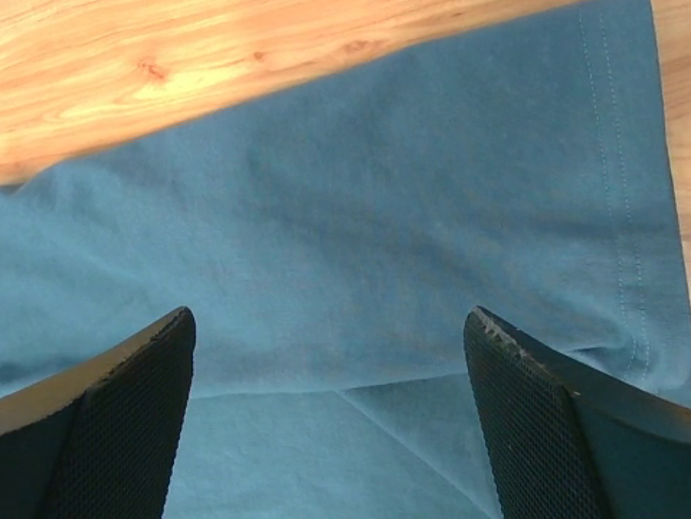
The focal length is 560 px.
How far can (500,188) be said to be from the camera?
0.712 feet

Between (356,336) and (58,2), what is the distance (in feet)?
0.722

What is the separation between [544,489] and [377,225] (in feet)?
0.493

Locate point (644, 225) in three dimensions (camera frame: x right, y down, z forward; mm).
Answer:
(108, -12, 202)

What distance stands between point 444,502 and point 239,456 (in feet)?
0.346

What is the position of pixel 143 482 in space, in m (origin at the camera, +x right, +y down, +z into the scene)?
(-0.039, 0.043, 0.108)

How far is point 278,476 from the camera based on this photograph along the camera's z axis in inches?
11.21

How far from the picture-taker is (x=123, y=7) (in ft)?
0.848

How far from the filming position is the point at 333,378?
9.91 inches

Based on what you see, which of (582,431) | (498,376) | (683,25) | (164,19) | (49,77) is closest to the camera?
(582,431)

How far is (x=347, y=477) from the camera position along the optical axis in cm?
27.2

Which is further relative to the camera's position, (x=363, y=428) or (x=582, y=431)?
(x=363, y=428)

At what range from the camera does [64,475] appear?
0.253 ft

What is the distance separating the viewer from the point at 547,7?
204mm

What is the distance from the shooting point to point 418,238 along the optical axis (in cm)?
23.1

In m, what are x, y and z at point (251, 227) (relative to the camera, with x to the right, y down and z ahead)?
(-0.043, -0.015, 0.253)

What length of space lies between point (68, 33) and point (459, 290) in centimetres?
22.7

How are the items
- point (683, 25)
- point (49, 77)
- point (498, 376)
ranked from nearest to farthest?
point (498, 376) < point (683, 25) < point (49, 77)

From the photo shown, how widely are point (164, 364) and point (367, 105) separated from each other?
144 mm

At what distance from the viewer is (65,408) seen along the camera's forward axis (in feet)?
0.260

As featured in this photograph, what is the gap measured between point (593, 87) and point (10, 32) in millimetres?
282

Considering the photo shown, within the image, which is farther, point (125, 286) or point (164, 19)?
point (125, 286)

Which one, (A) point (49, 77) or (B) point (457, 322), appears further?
(A) point (49, 77)
